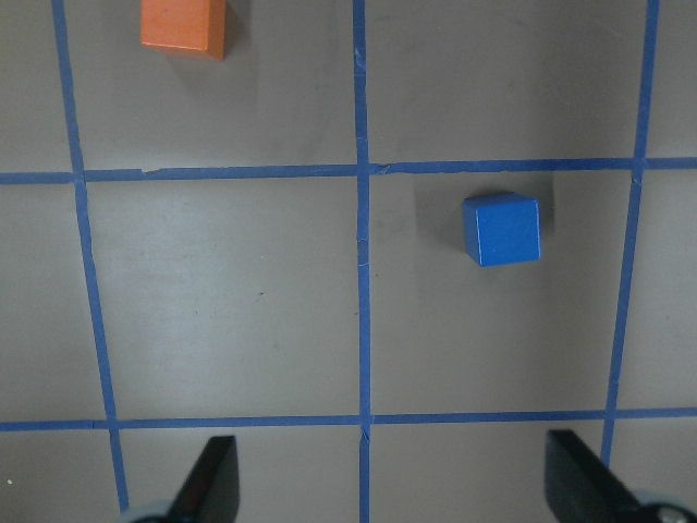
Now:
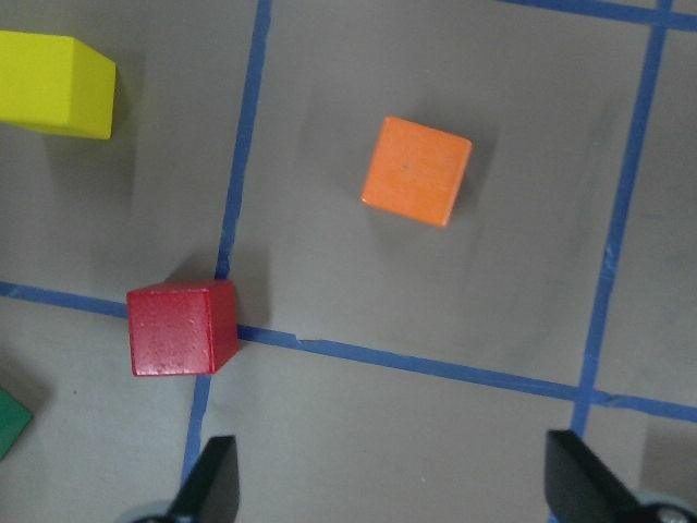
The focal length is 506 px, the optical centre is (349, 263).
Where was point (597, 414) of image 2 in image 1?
[375, 182]
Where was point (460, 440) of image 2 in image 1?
[282, 223]
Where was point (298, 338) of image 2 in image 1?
[144, 171]
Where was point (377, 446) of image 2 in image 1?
[223, 240]
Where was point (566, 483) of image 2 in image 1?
on the gripper
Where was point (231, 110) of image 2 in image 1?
out of view
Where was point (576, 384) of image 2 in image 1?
[355, 162]
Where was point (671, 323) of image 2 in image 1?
[414, 100]
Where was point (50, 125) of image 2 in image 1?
out of view
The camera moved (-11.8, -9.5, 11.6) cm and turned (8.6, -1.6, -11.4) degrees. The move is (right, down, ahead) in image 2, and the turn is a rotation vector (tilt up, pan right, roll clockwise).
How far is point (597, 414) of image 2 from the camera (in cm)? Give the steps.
In image 1: (375, 182)
Lens distortion: small
Without the rotation = (375, 182) rotated by (-8.6, 1.6, 11.4) degrees = (397, 266)
Shift in x = 397 − 597 = -200 px
Pixels from centre = 397 − 349 = 48 px
Depth = (focal length × move right − pixels from centre × move ahead) ÷ shift = (506 × (-11.8) − 48 × 11.6) ÷ (-200) = (-5970.8 − 556.8) ÷ (-200) = -6527.6 ÷ (-200) = 32.6 cm
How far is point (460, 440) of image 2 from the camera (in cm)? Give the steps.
In image 1: (282, 223)
Lens distortion: small
Without the rotation = (282, 223) rotated by (-8.6, 1.6, 11.4) degrees = (298, 288)
Shift in x = 298 − 460 = -162 px
Pixels from centre = 298 − 349 = -51 px
Depth = (focal length × move right − pixels from centre × move ahead) ÷ shift = (506 × (-11.8) − (-51) × 11.6) ÷ (-162) = (-5970.8 − (-591.6)) ÷ (-162) = -5379.2 ÷ (-162) = 33.2 cm
